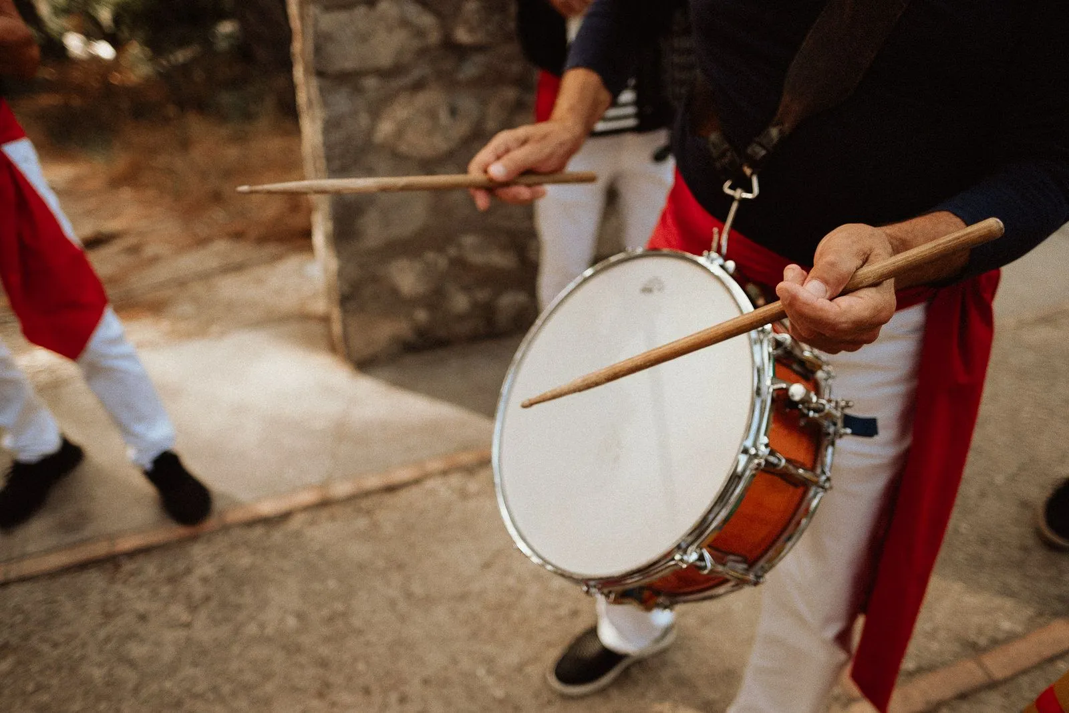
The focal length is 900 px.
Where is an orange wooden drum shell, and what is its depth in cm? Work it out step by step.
Pixel: (755, 504)
Edge pixels: (652, 604), (815, 384)
Size in pixels = sqrt((815 - 652)^2 + (604 - 384)^2) = 274 px
Actual size: about 29.1 cm
Distance from the camera = focal length * actual size / size in pixels = 900 * 29.1 / 274 = 95.6 cm
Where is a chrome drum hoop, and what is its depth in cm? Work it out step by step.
Pixel: (741, 461)
Edge pixels: (600, 589), (721, 258)
Size in pixels = sqrt((721 - 600)^2 + (589 - 258)^2) = 352 px
Actual size: about 34.6 cm
Distance from the camera = focal length * actual size / size in pixels = 900 * 34.6 / 352 = 88.5 cm
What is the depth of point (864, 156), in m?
0.880
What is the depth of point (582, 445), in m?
1.038
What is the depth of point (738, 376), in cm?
91.8
